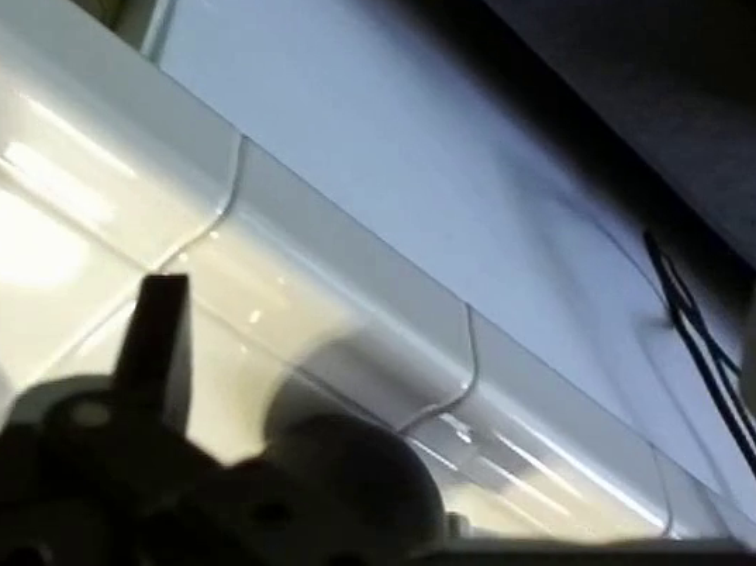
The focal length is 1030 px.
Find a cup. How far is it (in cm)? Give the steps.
Location: (368, 475)
Edge pixels: (290, 419), (445, 524)
Size in pixels = sqrt((445 - 290)^2 + (524 - 419)^2) = 187 px
Actual size ≈ 8.8 cm
Depth = focal length * actual size / size in pixels = 1030 * 8.8 / 187 = 48.5 cm
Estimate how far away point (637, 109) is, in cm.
74.3
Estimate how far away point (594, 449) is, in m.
0.529
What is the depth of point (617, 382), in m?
0.643
